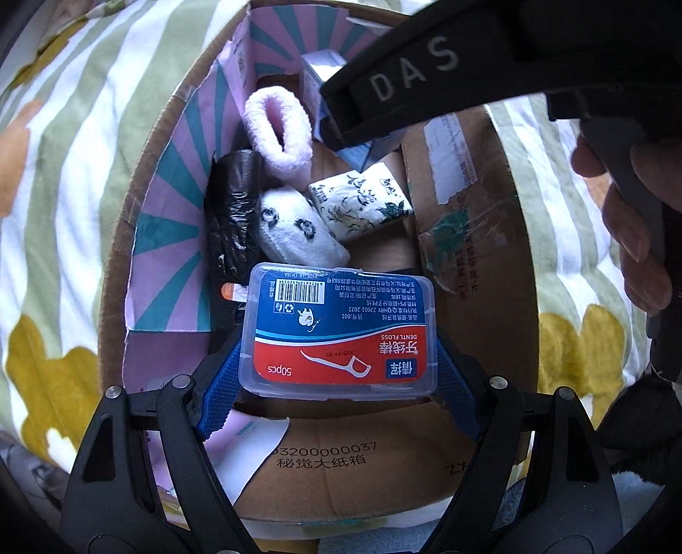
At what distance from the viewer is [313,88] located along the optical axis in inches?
7.64

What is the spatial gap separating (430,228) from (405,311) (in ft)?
0.363

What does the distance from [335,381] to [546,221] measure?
1.058 ft

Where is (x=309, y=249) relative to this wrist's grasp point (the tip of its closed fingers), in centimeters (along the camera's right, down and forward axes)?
(-1.9, -5.0, 4.1)

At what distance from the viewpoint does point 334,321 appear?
0.282 ft

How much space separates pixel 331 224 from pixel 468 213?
0.312 feet

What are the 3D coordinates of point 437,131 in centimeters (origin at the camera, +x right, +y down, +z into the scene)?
(7.2, -10.3, 16.1)

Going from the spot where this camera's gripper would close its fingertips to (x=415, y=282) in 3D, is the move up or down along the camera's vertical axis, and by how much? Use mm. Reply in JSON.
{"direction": "up", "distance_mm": 31}

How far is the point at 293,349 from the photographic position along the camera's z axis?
8.3 cm

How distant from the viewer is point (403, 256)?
0.685ft

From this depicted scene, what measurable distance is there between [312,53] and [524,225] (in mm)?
236

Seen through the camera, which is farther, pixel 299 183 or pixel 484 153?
pixel 299 183

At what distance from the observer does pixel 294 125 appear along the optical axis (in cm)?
17.2

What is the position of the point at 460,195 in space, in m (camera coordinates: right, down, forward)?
(0.075, -0.048, 0.145)

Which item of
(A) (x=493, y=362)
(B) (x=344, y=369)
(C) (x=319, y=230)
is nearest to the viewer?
(B) (x=344, y=369)

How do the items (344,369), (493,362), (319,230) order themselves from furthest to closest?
(319,230) → (493,362) → (344,369)

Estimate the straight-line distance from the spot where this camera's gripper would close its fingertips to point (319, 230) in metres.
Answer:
0.080

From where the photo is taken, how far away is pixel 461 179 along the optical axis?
0.465 ft

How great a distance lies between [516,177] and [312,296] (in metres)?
0.313

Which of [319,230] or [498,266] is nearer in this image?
[498,266]

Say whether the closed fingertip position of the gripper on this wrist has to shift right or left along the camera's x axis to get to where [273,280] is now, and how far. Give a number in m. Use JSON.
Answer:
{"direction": "left", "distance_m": 0.023}

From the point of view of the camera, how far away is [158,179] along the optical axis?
0.101 m

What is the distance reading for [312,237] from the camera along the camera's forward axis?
17.4cm

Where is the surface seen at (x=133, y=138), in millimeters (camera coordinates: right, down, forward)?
(-226, -148, 190)

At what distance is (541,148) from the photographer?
27.0 centimetres

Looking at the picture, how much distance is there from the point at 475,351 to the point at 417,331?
0.228 ft

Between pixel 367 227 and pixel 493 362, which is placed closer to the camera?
pixel 493 362
